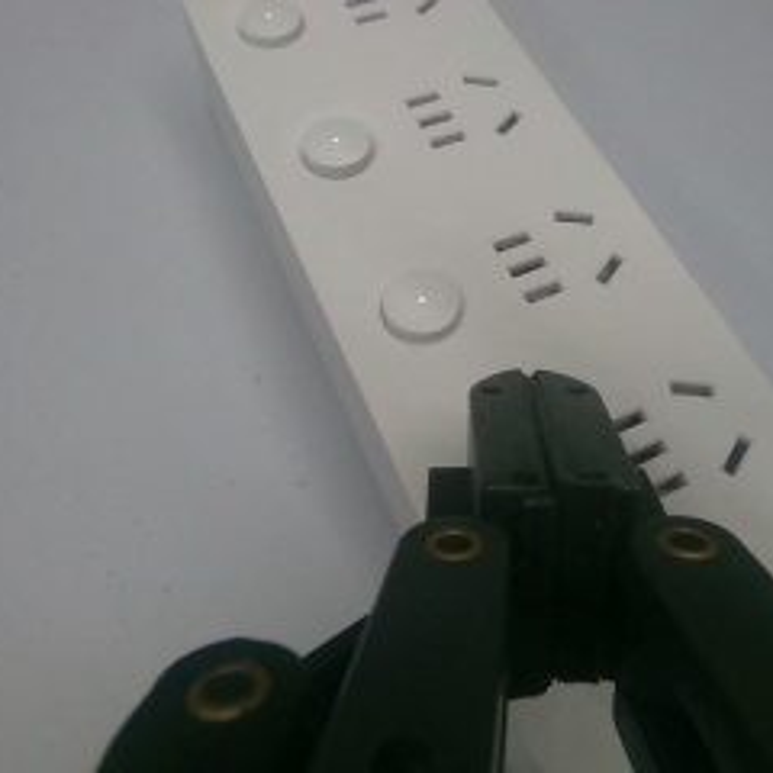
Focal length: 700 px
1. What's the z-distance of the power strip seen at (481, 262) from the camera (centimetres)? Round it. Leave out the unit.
13
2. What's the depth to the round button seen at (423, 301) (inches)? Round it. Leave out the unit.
5
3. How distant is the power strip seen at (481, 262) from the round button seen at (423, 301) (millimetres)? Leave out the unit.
15
